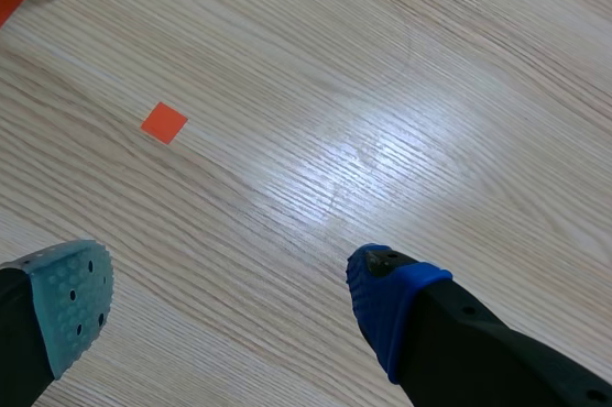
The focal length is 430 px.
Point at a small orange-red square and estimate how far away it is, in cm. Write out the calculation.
Position in the image: (164, 122)
Endpoints: (150, 114), (177, 132)
Span in the image = √((177 - 150)² + (132 - 114)²) = 32 px
True span ≈ 1.9 cm
Depth = focal length × true span / span in the image = 430 × 1.9 / 32 = 25.5 cm
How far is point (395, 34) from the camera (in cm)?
29.1
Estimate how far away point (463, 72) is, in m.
0.29
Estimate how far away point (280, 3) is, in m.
0.28
